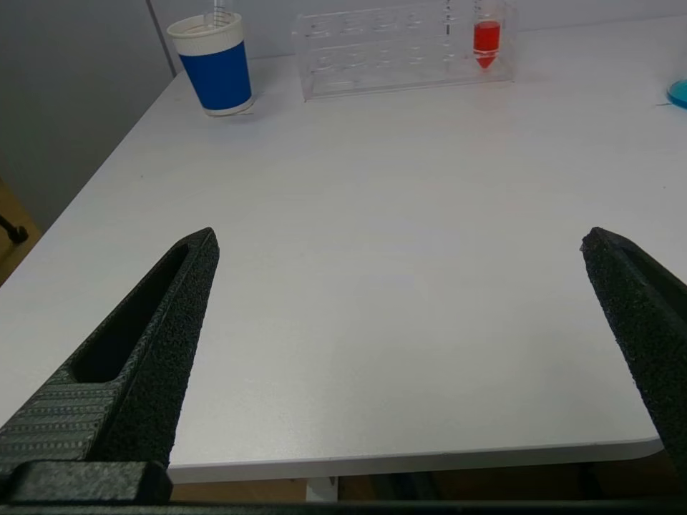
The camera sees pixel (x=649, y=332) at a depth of 0.087 meters.
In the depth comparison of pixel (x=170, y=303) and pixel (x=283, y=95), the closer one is pixel (x=170, y=303).
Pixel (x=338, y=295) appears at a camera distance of 0.296 meters.
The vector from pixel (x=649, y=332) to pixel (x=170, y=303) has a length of 0.095 meters.
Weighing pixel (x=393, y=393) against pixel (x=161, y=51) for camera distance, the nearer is pixel (x=393, y=393).
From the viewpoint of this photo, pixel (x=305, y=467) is 0.221 meters away.
